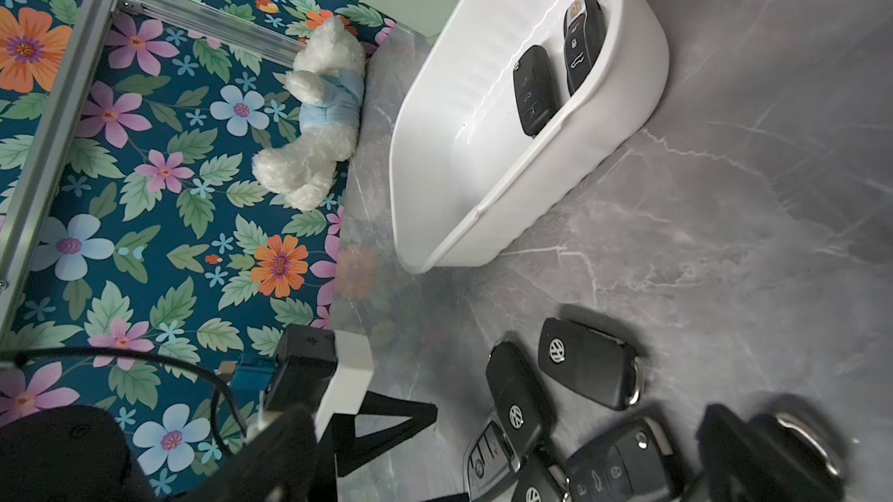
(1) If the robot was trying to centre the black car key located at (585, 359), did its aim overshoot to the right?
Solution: No.
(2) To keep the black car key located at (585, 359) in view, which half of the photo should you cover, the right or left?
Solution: Left.
